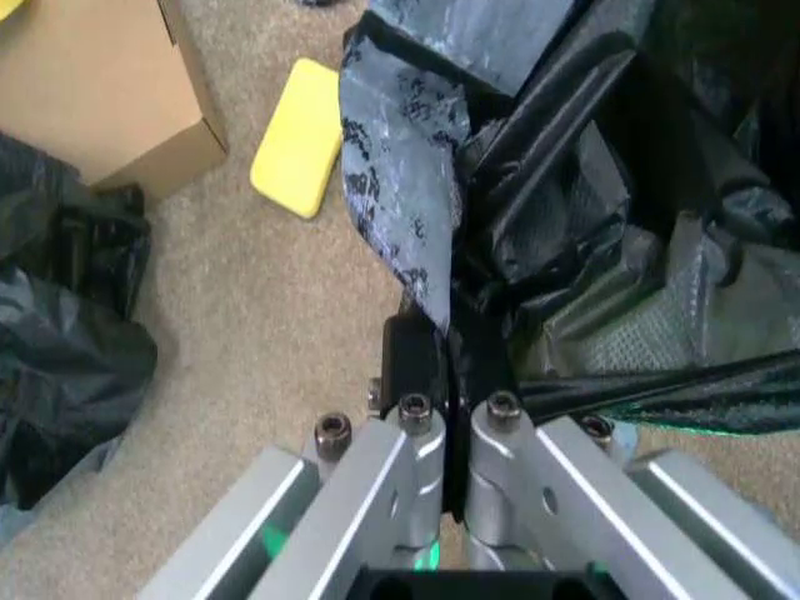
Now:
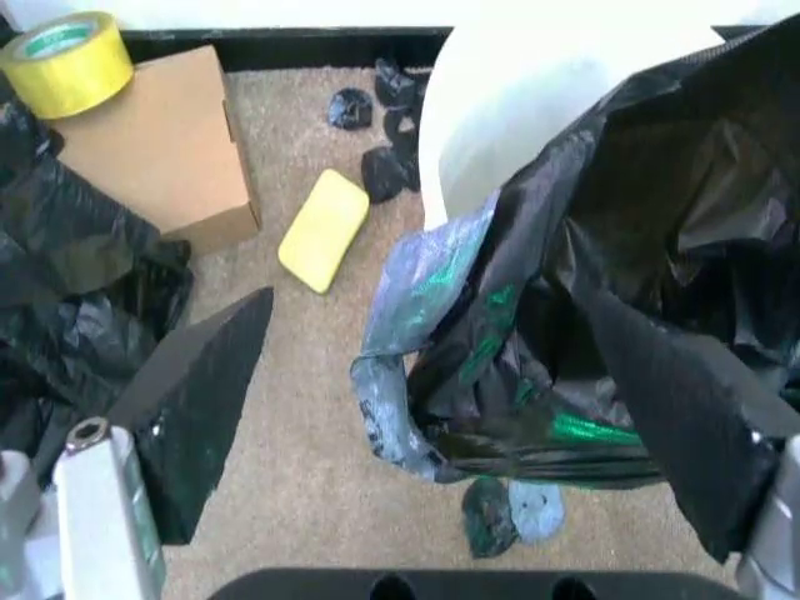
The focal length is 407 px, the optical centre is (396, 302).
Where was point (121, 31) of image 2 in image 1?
out of view
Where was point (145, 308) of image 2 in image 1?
[85, 273]
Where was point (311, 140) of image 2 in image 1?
[279, 30]
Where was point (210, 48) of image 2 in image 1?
out of view
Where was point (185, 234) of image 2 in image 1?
[131, 175]
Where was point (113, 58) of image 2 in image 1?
out of view
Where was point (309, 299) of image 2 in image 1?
[296, 228]
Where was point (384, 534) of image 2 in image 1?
hidden
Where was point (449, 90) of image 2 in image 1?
out of view
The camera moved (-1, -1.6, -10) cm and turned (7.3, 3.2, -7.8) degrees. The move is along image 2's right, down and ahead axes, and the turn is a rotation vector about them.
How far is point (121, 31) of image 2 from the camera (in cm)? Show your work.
Same point in image 1: out of view, so can't triangulate
Depth by eye: about 53.1 cm
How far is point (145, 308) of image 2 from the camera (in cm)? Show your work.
Same point in image 1: (85, 273)
Lens distortion: small
With the camera's turn undone = (85, 273) rotated by (-7.3, -3.2, 7.8) degrees = (54, 280)
Disparity in x = 54 - 145 = -91 px
Pixels from centre = 54 - 396 = -342 px
Depth = (focal length * move right - pixels from centre * move ahead) / disparity = (407 * (-1) - (-342) * (-10)) / (-91) = (-407 - 3420) / (-91) = -3827 / (-91) = 42.1 cm
